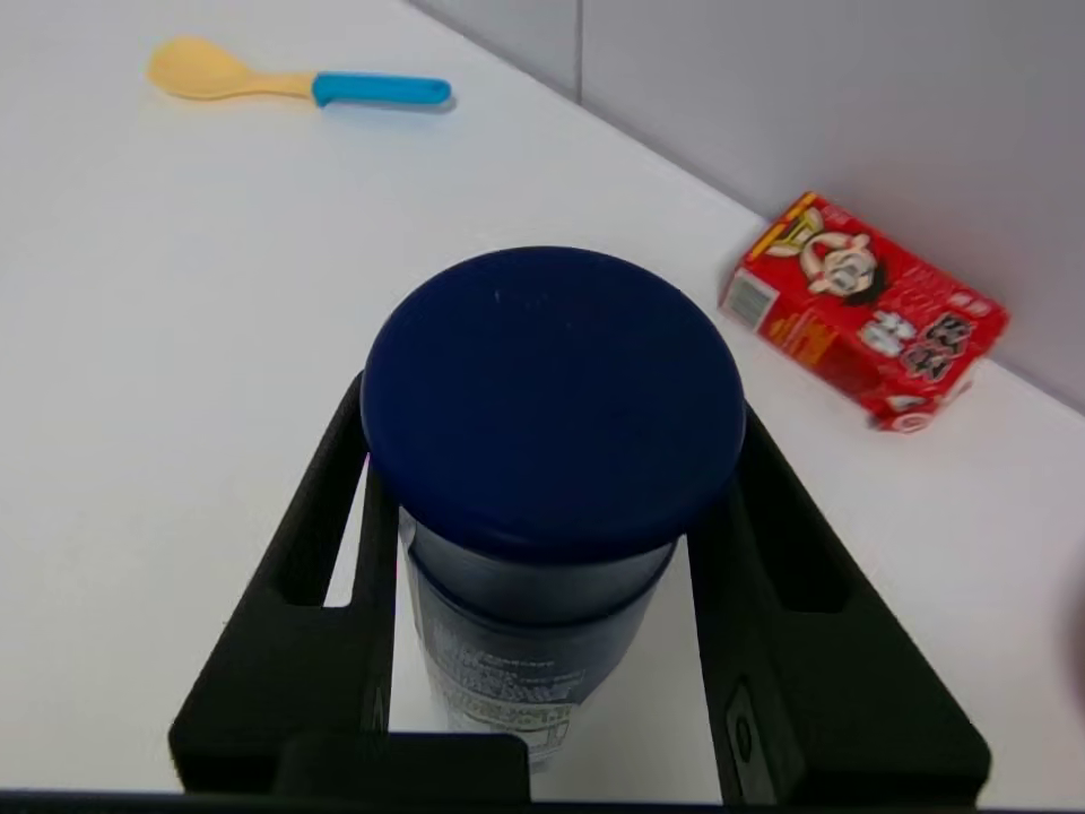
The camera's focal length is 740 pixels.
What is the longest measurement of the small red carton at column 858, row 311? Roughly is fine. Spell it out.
Ninety-six millimetres
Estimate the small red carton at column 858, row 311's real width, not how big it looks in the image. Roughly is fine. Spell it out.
Sixty millimetres
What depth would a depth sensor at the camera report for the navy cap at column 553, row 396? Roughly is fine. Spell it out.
One hundred eight millimetres
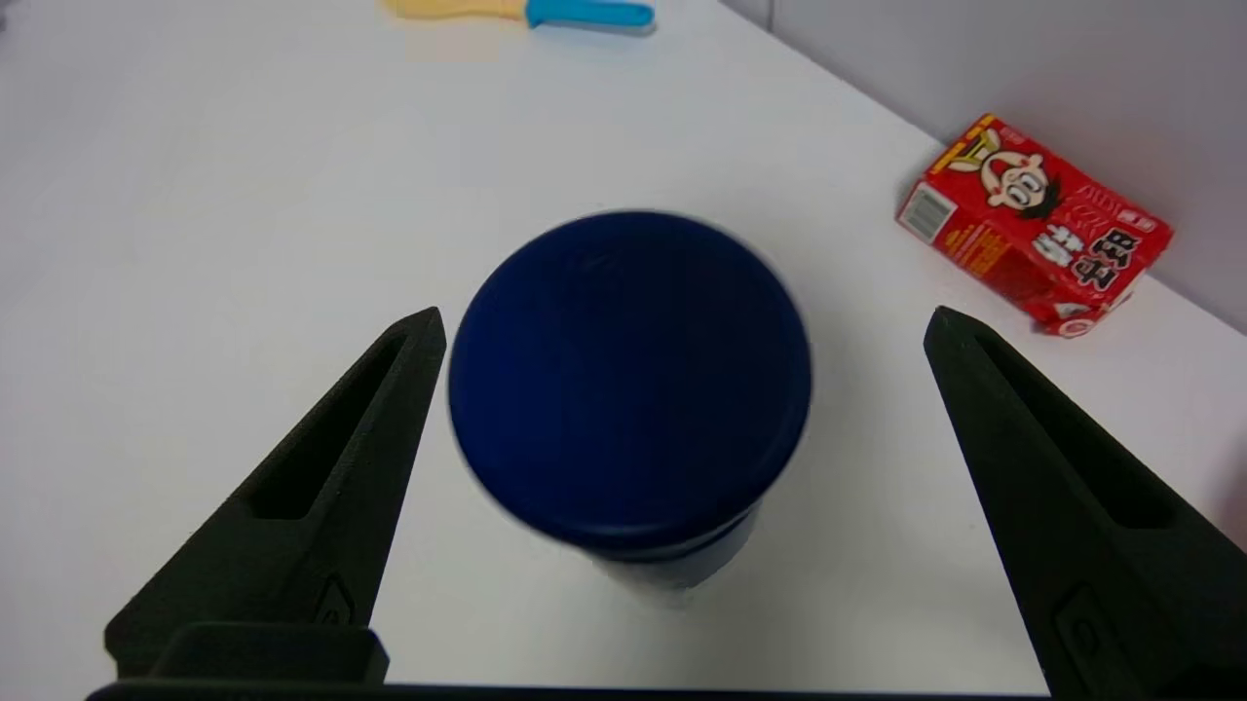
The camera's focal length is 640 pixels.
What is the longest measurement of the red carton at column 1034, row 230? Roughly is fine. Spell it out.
Ninety-four millimetres
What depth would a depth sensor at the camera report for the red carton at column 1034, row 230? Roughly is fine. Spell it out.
Two hundred sixty-three millimetres
